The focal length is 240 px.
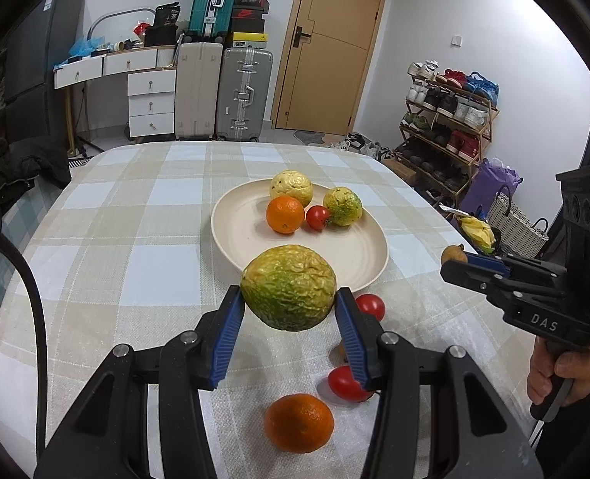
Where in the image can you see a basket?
(515, 224)

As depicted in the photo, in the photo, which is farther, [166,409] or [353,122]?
[353,122]

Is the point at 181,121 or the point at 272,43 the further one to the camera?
the point at 272,43

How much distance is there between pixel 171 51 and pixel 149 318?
1.691 meters

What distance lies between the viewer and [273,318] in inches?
4.18

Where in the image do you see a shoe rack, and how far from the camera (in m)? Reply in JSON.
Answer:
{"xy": [446, 115], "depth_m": 1.121}

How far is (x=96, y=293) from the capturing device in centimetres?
15.5

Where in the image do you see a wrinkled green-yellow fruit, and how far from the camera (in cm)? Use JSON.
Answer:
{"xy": [289, 287], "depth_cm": 10.3}

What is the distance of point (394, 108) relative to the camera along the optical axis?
1.834 meters

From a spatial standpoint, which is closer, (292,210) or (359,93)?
(292,210)

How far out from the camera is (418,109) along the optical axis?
147.8 cm

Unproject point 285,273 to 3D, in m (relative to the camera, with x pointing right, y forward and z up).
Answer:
(-0.004, 0.105, -0.015)

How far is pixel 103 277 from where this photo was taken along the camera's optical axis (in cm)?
16.9

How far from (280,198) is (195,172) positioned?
0.608ft

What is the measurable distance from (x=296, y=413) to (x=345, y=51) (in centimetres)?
257.3

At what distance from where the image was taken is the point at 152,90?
110.8cm

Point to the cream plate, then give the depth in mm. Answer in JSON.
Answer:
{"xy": [241, 239], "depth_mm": 249}

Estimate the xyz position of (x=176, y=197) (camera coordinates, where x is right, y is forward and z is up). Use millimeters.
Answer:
(-158, 286, 55)

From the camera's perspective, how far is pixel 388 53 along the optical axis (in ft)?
5.544

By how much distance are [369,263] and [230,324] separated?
0.194m

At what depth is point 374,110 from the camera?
2082 mm

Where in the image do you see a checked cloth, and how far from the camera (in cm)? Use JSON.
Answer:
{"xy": [122, 227], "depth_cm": 22.2}
